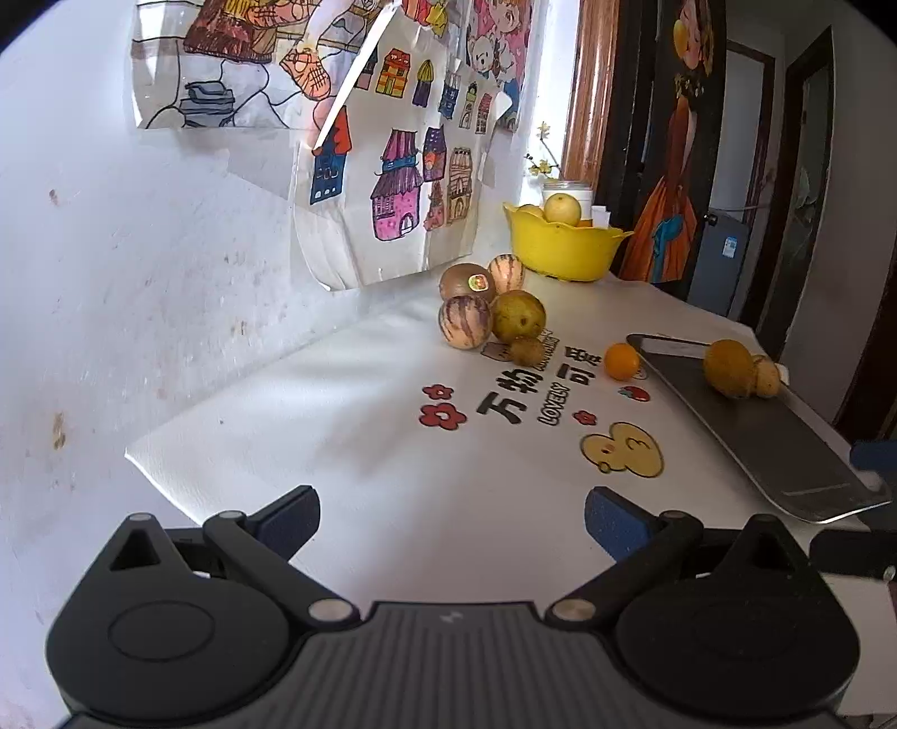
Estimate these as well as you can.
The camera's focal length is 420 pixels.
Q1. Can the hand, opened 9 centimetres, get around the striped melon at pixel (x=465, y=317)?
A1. Yep.

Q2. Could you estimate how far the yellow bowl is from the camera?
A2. 58.6 centimetres.

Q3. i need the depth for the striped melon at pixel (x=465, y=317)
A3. 33.7 centimetres.

